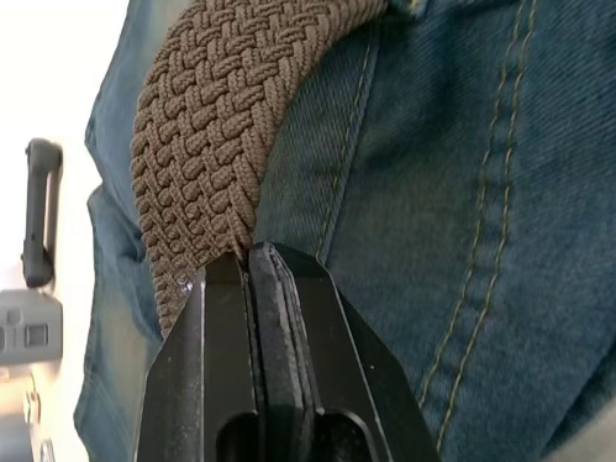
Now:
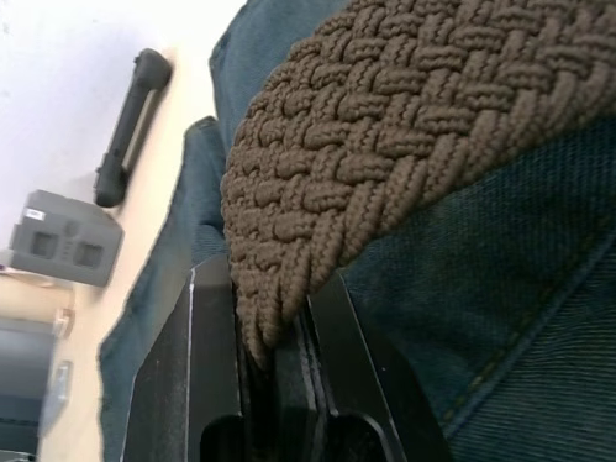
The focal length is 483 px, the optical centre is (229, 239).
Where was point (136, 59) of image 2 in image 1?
[27, 151]
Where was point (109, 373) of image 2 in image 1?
[88, 435]
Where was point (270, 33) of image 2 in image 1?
[124, 111]
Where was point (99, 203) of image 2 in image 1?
[31, 285]
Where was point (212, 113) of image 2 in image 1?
[101, 181]
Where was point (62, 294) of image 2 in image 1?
[22, 381]
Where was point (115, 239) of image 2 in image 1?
[56, 312]
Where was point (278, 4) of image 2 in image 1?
[123, 85]
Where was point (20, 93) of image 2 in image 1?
out of view
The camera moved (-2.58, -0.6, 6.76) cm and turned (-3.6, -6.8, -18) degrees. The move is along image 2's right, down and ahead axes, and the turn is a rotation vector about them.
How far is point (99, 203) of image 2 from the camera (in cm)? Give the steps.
Match in image 1: (31, 285)
Lens distortion: small
With the camera's turn undone = (31, 285) rotated by (3.6, 6.8, 18) degrees = (95, 202)
Disparity in x = 95 − 99 = -4 px, too small to triangulate
Depth ≈ 65.8 cm
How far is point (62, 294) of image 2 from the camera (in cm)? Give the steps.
Match in image 1: (22, 381)
Lens distortion: small
With the camera's turn undone = (22, 381) rotated by (3.6, 6.8, 18) degrees = (61, 286)
Disparity in y = 286 − 294 = -8 px, too small to triangulate
Depth ≈ 83.4 cm
